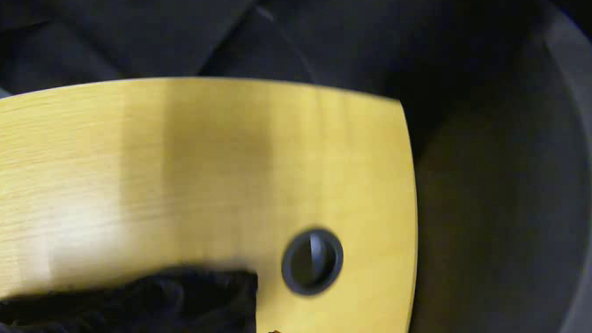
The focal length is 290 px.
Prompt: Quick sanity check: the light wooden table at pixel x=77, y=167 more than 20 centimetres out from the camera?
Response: No

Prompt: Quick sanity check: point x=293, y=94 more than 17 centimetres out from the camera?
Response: Yes

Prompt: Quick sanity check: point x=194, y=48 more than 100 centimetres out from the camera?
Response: No

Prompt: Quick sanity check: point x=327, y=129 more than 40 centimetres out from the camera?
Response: No

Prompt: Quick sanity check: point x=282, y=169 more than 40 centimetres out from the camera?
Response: No

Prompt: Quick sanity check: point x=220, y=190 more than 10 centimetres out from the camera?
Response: Yes

